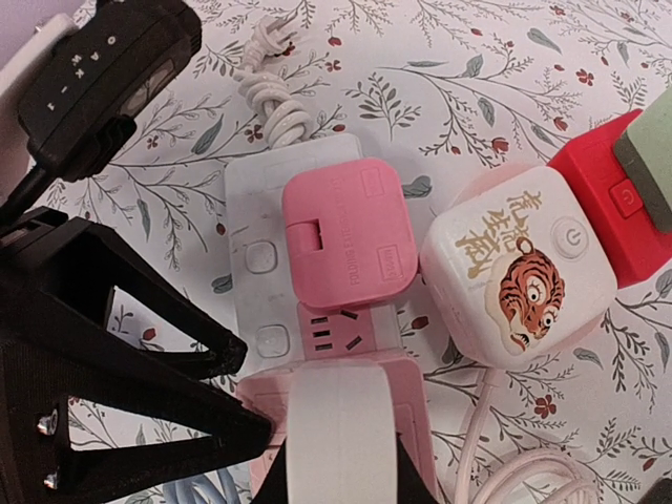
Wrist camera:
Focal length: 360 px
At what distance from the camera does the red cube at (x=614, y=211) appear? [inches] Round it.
4 inches.
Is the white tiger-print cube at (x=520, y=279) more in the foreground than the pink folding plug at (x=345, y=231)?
yes
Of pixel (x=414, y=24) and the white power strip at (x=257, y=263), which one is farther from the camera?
Pixel (x=414, y=24) is the farther one.
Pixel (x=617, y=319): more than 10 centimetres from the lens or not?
yes
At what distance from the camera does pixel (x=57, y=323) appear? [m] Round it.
Depth: 0.06 metres.
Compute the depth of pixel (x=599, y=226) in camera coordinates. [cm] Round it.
Pixel (x=599, y=226) sits about 10 centimetres away.
